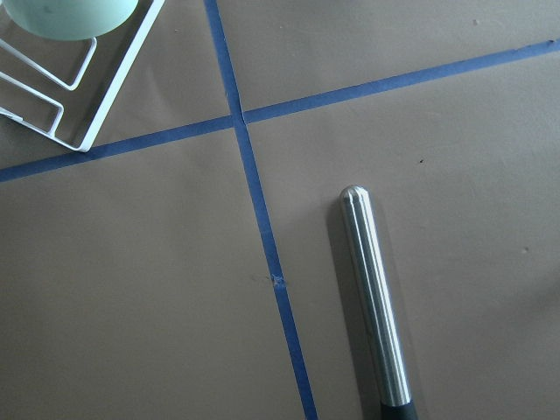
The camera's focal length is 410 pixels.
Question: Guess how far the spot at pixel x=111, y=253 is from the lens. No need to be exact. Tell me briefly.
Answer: The camera is separated from the spot at pixel x=111, y=253 by 32 cm.

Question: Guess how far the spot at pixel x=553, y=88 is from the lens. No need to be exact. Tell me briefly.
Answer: The camera is separated from the spot at pixel x=553, y=88 by 33 cm.

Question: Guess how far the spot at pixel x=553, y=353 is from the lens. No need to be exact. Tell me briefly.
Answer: The camera is separated from the spot at pixel x=553, y=353 by 34 cm.

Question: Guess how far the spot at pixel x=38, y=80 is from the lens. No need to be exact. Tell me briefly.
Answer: The camera is separated from the spot at pixel x=38, y=80 by 31 cm.

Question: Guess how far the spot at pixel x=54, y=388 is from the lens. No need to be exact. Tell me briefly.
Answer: The camera is separated from the spot at pixel x=54, y=388 by 32 cm.

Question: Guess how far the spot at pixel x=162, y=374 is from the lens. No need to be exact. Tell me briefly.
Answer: The camera is separated from the spot at pixel x=162, y=374 by 33 cm.

